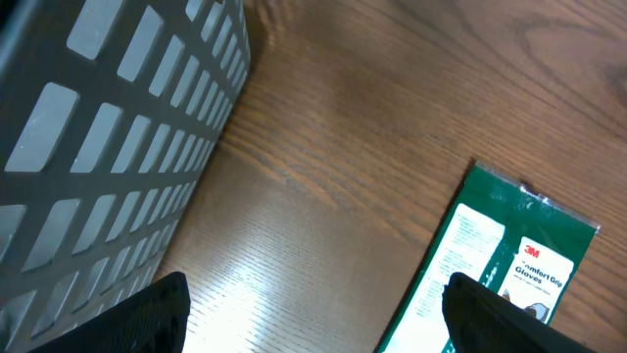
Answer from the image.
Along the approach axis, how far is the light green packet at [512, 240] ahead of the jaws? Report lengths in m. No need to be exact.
0.18
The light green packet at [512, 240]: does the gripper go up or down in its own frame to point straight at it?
down
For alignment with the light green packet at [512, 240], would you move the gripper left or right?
right
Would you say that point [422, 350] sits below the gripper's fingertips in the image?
yes
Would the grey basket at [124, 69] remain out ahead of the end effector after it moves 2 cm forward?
yes
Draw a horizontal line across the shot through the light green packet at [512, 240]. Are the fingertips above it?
no
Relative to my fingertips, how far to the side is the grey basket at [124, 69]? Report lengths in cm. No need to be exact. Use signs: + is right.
-7
